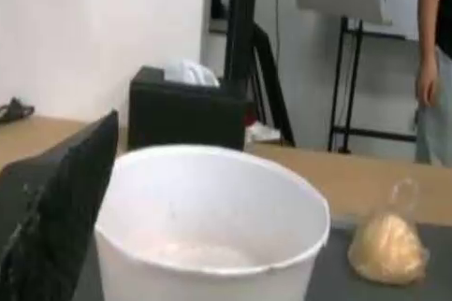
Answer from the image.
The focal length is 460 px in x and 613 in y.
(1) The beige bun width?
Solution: 0.088 metres
